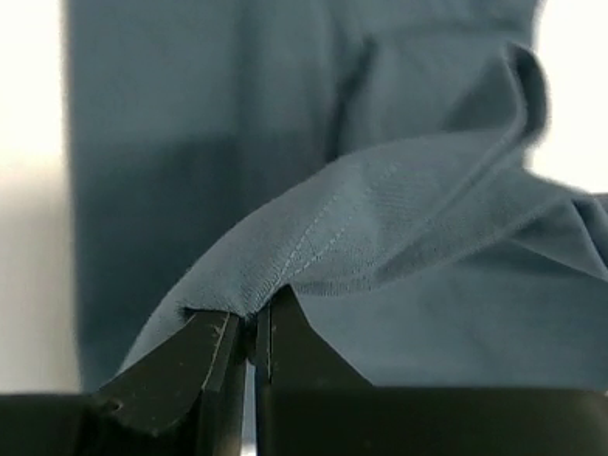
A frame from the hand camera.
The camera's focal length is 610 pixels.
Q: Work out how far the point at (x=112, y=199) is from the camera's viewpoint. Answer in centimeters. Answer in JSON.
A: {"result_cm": 24.0}
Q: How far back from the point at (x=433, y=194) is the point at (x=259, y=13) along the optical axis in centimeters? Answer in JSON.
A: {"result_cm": 10.3}
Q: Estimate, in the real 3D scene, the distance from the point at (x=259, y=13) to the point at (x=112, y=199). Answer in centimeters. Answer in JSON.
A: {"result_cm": 9.8}
